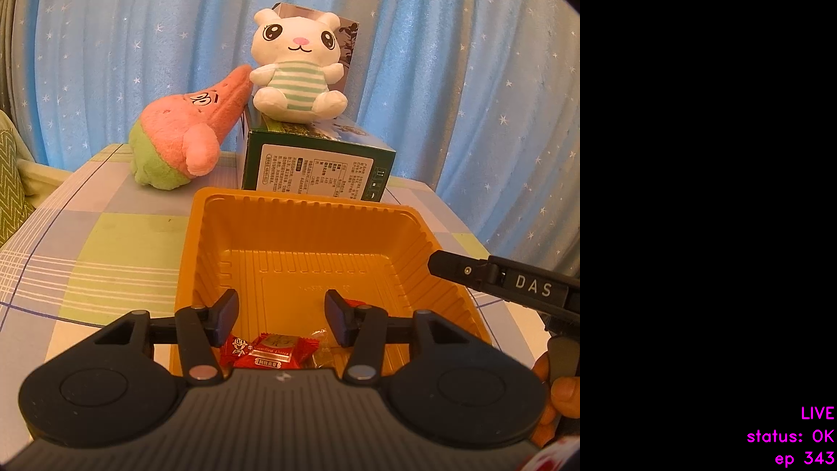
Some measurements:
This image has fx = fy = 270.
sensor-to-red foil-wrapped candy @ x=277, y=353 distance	7.1 in
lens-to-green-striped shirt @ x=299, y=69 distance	11.8 in
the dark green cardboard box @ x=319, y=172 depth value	13.7 in
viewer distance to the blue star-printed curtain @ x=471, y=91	20.6 in
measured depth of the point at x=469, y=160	26.0 in
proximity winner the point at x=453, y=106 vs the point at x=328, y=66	The point at x=328, y=66
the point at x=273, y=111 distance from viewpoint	12.2 in
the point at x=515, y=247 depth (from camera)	30.7 in
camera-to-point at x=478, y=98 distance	20.9 in
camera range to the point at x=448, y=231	18.2 in
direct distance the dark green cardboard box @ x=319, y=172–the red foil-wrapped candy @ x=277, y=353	9.4 in
